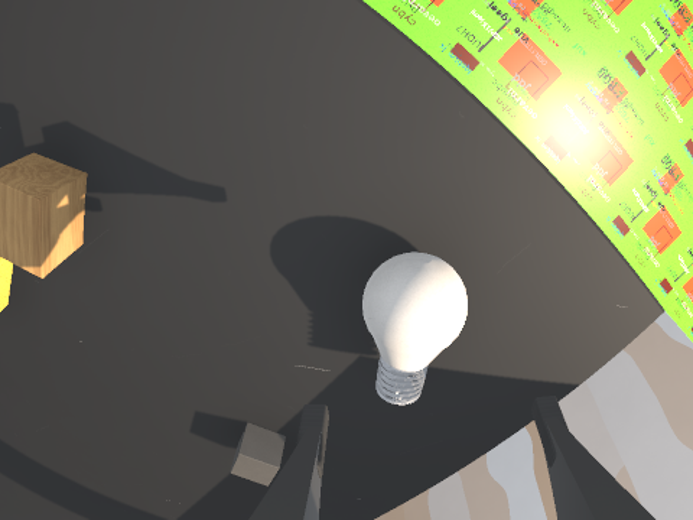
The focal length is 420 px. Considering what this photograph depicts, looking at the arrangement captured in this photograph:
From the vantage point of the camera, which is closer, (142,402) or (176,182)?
(176,182)

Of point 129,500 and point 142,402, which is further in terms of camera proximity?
point 129,500

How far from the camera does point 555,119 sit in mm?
1031

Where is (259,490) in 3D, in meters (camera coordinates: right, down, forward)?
(-0.080, 0.199, 0.327)

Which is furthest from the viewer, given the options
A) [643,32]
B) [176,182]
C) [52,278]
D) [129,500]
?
[643,32]

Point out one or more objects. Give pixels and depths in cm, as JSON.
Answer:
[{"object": "block", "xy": [35, 213], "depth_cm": 16.9}, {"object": "cube", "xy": [259, 454], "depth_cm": 26.3}, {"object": "bulb", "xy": [412, 319], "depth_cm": 17.2}]

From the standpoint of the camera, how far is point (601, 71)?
0.948 m

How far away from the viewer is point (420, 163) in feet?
0.623

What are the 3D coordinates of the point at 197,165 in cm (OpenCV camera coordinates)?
(-7.5, -4.6, 19.8)

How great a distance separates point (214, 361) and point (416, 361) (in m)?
0.135

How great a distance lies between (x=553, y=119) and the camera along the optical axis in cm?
103.1

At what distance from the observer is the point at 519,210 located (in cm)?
19.6

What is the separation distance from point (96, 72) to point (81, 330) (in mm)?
173

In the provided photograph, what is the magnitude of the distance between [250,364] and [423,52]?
0.201 meters

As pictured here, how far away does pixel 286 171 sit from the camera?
19.6 cm

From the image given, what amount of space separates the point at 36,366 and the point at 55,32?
0.258 m

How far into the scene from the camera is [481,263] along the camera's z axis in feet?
0.694

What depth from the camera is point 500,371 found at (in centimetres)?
24.5
